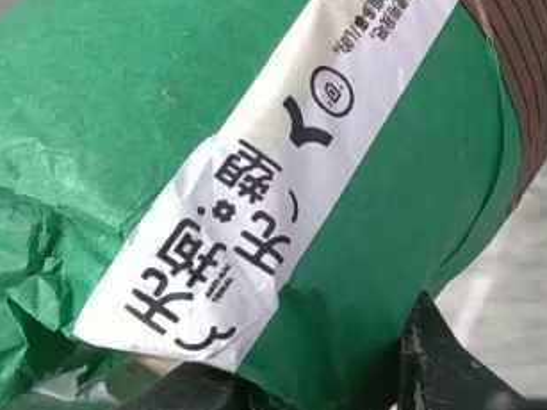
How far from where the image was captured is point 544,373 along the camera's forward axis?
331 mm

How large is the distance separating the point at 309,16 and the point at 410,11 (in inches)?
0.74

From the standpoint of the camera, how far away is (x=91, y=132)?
9.8 cm

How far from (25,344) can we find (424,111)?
70 millimetres

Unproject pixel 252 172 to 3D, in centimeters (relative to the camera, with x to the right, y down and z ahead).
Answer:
(-0.3, -0.5, 10.0)

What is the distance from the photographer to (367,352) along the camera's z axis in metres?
0.11

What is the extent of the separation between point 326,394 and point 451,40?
6.3 cm

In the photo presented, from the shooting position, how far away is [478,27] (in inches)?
4.79

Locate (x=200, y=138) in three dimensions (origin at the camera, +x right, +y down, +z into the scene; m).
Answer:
(-0.010, -0.009, 0.099)

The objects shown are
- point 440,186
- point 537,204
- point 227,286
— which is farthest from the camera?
point 537,204

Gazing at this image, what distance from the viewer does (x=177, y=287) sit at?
94mm

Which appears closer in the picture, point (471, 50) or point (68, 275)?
point (68, 275)

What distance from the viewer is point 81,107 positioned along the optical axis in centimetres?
10.0

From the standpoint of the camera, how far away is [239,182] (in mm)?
99

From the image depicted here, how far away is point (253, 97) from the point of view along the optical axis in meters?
0.10

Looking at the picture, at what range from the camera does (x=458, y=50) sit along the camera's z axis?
4.68 inches

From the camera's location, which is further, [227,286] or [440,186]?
[440,186]

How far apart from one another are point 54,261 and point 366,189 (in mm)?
46

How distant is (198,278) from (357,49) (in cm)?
4.4

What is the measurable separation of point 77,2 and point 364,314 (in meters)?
0.07

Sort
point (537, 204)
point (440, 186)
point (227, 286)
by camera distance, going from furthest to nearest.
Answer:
point (537, 204)
point (440, 186)
point (227, 286)

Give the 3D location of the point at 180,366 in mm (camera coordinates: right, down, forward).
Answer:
(-13, 22, 100)
